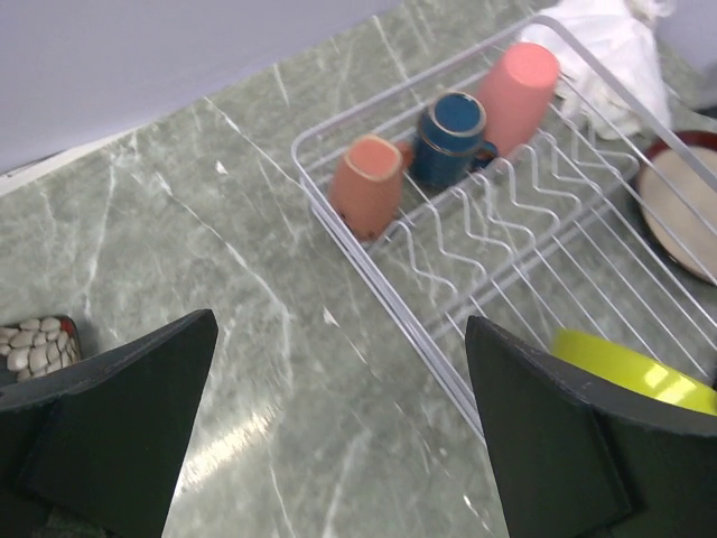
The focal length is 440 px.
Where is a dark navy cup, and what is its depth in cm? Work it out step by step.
Pixel: (449, 145)
Opposite edges: (413, 160), (486, 116)
Apparent size = √((486 − 413)² + (160 − 116)²) = 85 px
Actual size ≈ 7.7 cm
Depth = focal length × actual size / apparent size = 440 × 7.7 / 85 = 39.9 cm
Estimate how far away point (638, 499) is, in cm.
6.1
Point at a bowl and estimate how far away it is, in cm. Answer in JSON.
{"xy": [623, 367], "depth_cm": 22.8}
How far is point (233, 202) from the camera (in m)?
0.453
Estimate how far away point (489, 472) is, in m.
0.393
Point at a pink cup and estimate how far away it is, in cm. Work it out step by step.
Pixel: (517, 92)
Opposite edges: (487, 75), (543, 117)
Apparent size = √((543 − 487)² + (117 − 75)²) = 70 px
Actual size ≈ 6.4 cm
Depth = focal length × actual size / apparent size = 440 × 6.4 / 70 = 40.2 cm
